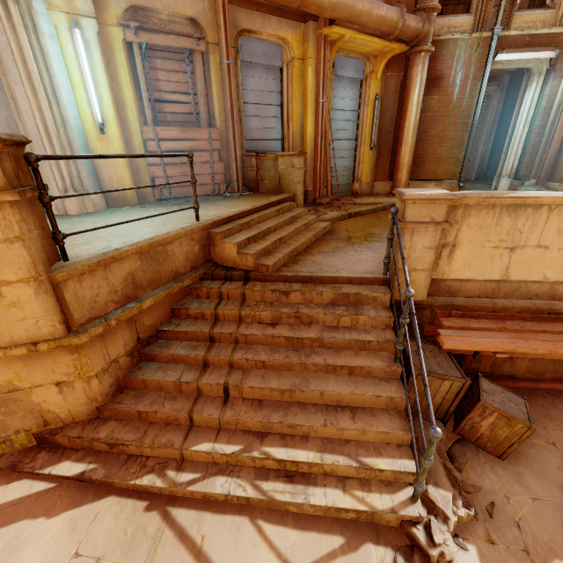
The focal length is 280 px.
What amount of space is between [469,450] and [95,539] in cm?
411

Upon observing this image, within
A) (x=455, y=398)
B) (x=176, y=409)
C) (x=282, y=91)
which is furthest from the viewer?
(x=282, y=91)

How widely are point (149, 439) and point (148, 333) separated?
129cm

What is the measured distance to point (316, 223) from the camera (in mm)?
6516

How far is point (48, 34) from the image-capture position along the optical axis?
453 cm

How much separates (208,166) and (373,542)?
723 cm

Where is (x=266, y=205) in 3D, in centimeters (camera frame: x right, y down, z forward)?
(-31, -163, 602)

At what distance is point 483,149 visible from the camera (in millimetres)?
11586

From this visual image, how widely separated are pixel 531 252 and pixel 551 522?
9.91 feet

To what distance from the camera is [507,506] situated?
2.97 meters

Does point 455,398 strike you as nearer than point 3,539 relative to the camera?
No

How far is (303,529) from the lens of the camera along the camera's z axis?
2695mm

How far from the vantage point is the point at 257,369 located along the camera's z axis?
363cm

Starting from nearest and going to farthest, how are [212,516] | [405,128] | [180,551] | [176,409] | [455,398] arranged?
[180,551] < [212,516] < [176,409] < [455,398] < [405,128]

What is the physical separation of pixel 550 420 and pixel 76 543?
19.2 feet

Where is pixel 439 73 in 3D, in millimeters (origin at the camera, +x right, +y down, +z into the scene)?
(4926, -6490, 8781)

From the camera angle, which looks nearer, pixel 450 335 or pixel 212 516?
pixel 212 516

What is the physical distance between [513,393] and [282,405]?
298cm

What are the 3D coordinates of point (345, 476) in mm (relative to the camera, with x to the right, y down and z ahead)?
(669, 2043, 2951)

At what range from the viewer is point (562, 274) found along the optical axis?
3805mm

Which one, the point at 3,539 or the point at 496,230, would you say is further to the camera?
the point at 496,230

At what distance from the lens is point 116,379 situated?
349cm

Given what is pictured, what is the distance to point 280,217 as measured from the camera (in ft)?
19.4
